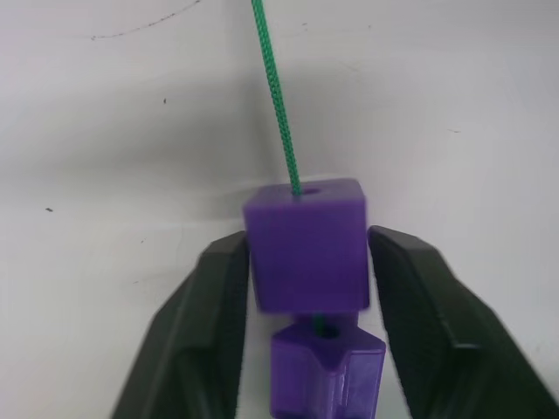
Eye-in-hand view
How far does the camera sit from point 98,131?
Roughly 10.6 cm
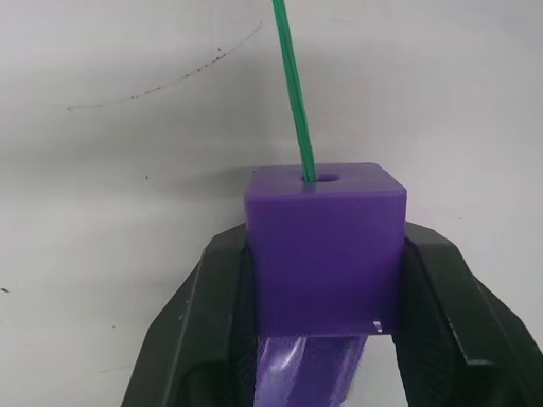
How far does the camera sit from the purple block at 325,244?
Roughly 7.7 cm
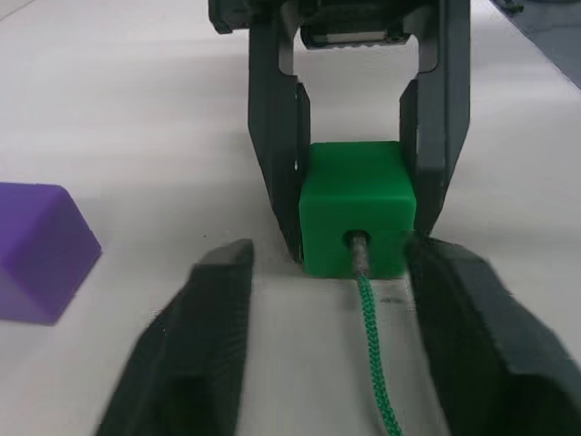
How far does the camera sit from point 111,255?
Roughly 13.3 cm
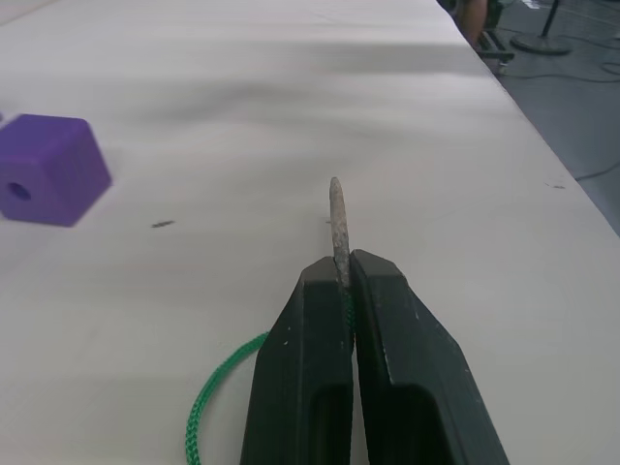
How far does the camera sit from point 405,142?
Roughly 18.5 cm
